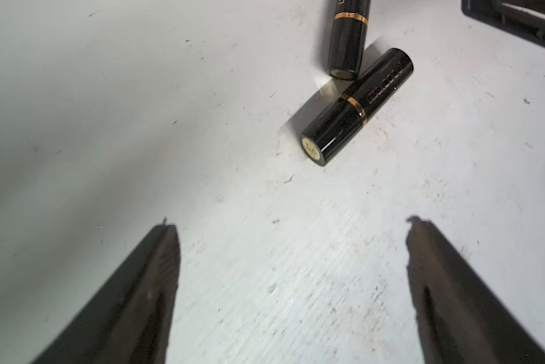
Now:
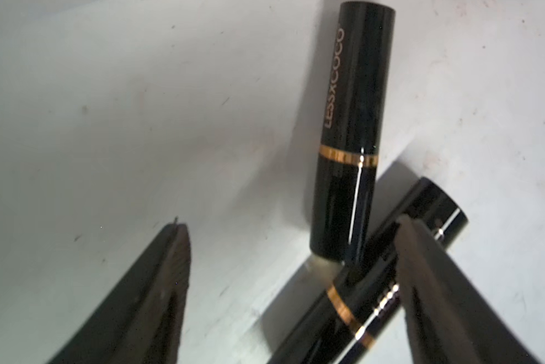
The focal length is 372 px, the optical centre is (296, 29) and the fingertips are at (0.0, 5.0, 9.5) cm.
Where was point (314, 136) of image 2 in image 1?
[331, 13]
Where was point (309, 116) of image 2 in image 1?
[328, 5]
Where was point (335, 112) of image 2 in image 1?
out of view
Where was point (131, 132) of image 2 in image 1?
out of view
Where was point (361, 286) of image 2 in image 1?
[361, 88]
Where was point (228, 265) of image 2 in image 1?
[275, 80]
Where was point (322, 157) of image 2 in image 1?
[339, 19]
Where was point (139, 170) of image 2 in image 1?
[228, 11]
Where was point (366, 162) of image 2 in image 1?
[364, 20]
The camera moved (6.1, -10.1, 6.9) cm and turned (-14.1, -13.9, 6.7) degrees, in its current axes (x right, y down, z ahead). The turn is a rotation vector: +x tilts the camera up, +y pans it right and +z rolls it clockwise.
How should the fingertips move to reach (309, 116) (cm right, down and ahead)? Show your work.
Same point in image 1: (328, 5)
Lens distortion: small
Without the rotation = (328, 5) rotated by (14.1, 13.9, -6.7) degrees = (418, -104)
Disparity in y = -104 - 116 = -220 px
Pixels from centre = -104 - 29 = -133 px
Depth = (focal length · move down - pixels from centre · move ahead) / disparity = (372 · (-10.1) - (-133) · 6.9) / (-220) = (-3757.2 - (-917.7)) / (-220) = -2839.5 / (-220) = 12.9 cm
Right of the camera ≈ 0.5 cm
Down from the camera ≈ 2.8 cm
From the fingertips = (right, down, depth) - fingertips = (0.5, 2.8, 12.9) - (0.0, 5.0, 9.5) = (0.5, -2.2, 3.4) cm
Is that point where the fingertips would close? no
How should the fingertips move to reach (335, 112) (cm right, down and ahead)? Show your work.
Same point in image 1: out of view, so can't triangulate
Estimated depth ≈ 12.3 cm
Right of the camera = (x - centre x) · depth / focal length = (335 - 296) · 12.3 / 372 = 1.3 cm
Down from the camera = (y - centre y) · depth / focal length = (112 - 29) · 12.3 / 372 = 2.7 cm
From the fingertips = (right, down, depth) - fingertips = (1.3, 2.7, 12.3) - (0.0, 5.0, 9.5) = (1.3, -2.3, 2.8) cm
Is that point where the fingertips would close? no
